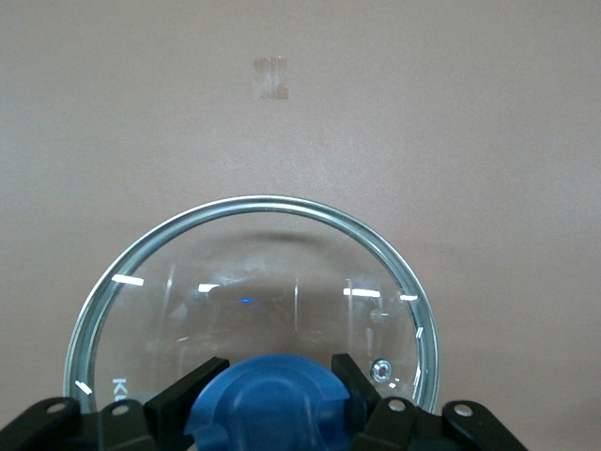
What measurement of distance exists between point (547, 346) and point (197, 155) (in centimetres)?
27.4

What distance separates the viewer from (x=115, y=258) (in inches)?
9.55

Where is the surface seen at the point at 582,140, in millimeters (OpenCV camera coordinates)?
(194, -62, 251)

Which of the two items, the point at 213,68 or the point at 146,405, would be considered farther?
the point at 213,68

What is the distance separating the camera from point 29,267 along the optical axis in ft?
0.792

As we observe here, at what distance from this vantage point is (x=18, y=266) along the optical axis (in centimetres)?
24.1

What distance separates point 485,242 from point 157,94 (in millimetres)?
245

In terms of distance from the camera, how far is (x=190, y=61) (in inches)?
9.62

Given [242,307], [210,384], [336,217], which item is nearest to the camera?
[210,384]

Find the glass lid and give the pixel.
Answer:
(254,272)

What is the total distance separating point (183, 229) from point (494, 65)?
0.765 feet

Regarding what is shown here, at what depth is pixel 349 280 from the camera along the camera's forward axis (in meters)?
0.235

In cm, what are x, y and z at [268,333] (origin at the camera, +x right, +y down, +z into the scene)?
(-2.3, 6.6, 23.2)

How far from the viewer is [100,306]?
0.556ft

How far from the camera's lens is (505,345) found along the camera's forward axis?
249mm

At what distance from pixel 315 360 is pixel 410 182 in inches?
5.24

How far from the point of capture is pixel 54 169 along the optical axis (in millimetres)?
242

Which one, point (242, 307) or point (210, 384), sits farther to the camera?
point (242, 307)
